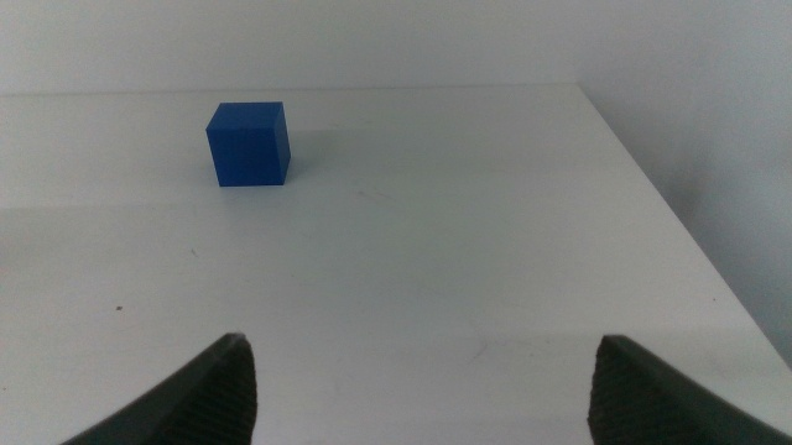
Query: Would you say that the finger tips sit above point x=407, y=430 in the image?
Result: Yes.
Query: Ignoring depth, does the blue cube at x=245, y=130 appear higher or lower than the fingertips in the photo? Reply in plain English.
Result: In the photo, the blue cube at x=245, y=130 appears higher than the fingertips.
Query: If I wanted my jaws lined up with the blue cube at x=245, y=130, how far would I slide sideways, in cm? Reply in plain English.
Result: Lining my fingers up with the blue cube at x=245, y=130 takes a sideways move of 12.3 centimetres to the left.
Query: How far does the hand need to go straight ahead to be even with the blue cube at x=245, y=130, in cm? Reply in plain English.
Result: Along the gripper's pointing direction, the blue cube at x=245, y=130 lies ahead of the fingertips by 32.3 centimetres.
